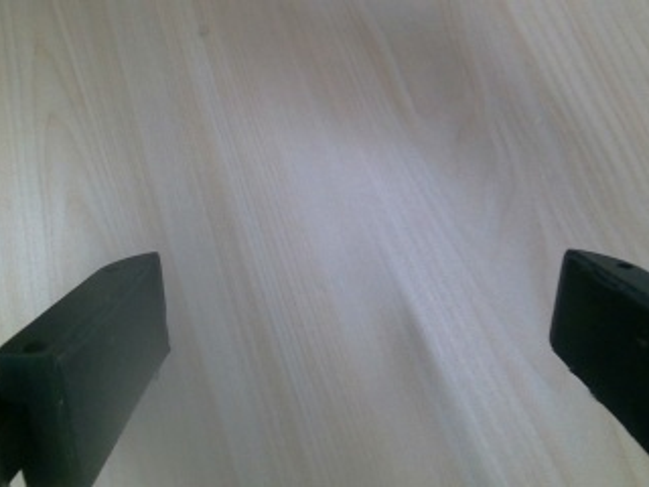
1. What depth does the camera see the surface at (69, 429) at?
around 6.4 cm
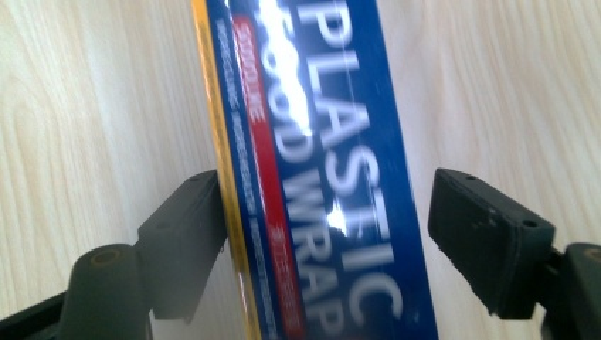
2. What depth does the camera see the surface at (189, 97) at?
around 13.6 cm
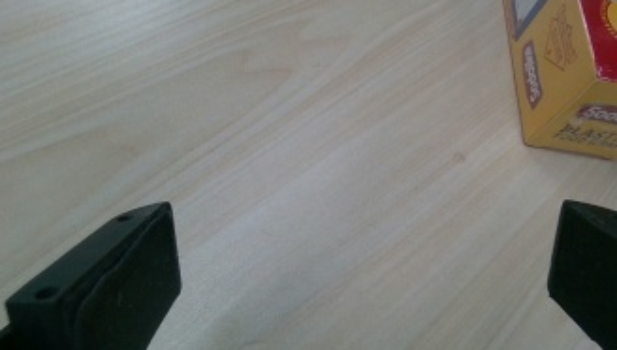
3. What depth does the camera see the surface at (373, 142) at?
around 19.5 cm
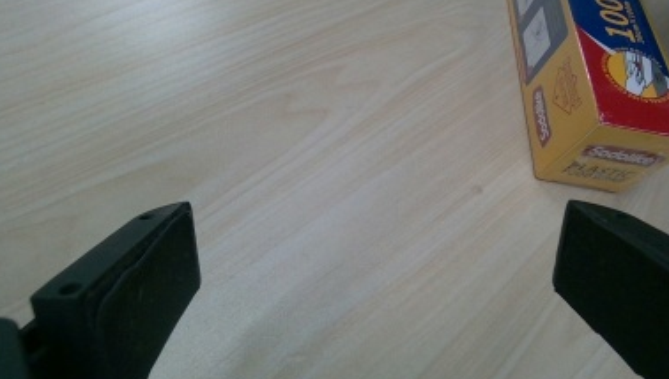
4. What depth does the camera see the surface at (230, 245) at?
around 17.8 cm
